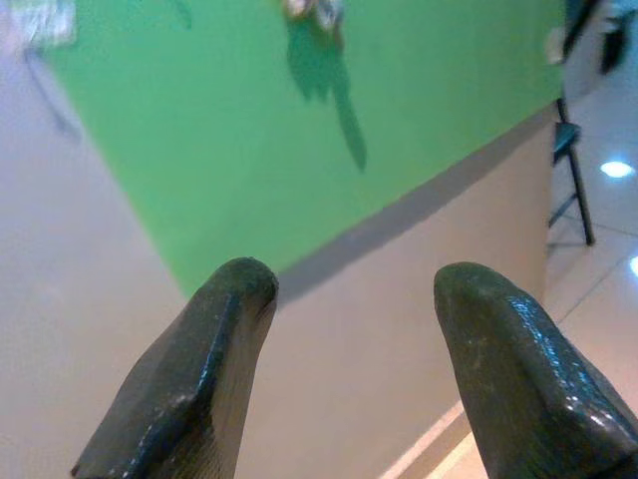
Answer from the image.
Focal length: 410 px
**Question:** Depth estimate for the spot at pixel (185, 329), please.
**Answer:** about 6.9 centimeters

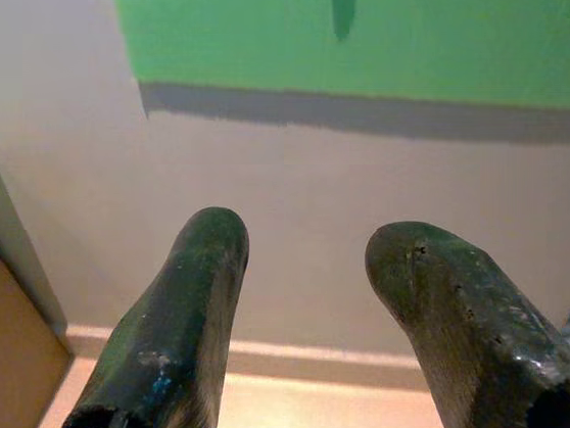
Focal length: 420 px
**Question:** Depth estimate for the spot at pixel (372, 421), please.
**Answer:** about 81.4 centimeters

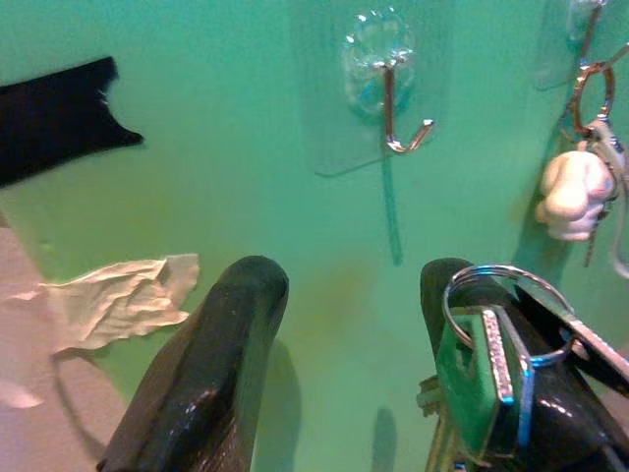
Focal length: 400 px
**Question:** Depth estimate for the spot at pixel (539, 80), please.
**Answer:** about 14.6 centimeters

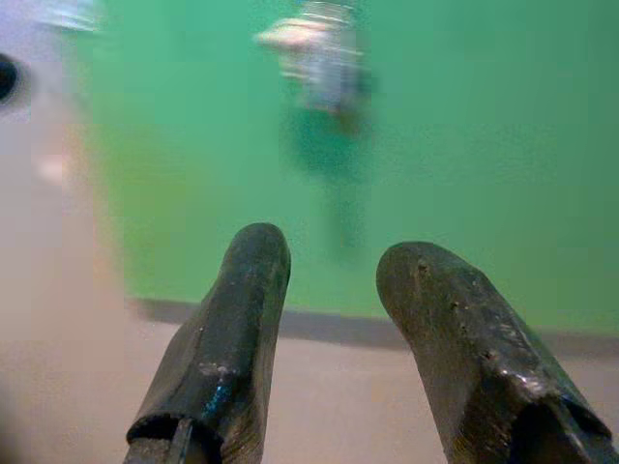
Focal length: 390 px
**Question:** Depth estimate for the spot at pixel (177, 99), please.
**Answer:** about 29.6 centimeters

